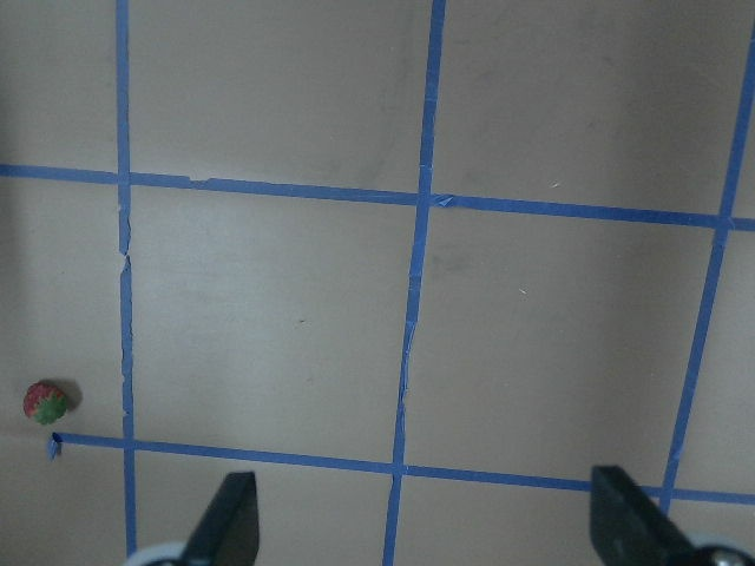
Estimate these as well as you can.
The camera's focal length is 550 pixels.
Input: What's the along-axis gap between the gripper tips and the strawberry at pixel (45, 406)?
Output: 30 centimetres
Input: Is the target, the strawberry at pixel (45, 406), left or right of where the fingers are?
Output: Left
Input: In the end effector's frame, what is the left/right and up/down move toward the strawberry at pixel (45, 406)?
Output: Left 30 centimetres and down 8 centimetres
